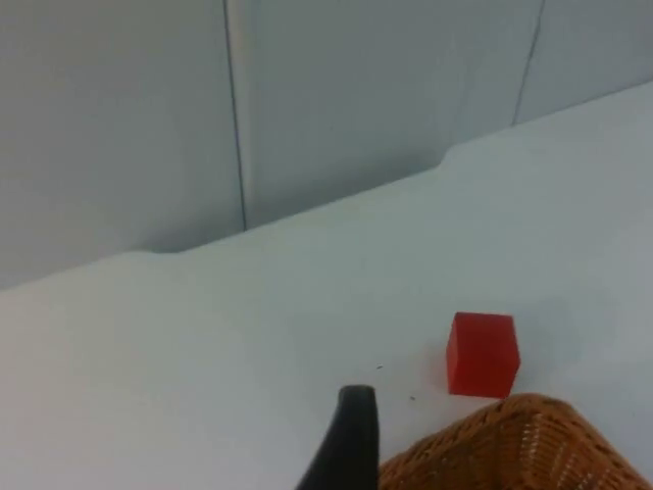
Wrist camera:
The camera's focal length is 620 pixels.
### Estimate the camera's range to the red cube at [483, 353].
About 49.7 centimeters.

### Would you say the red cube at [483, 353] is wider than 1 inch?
yes

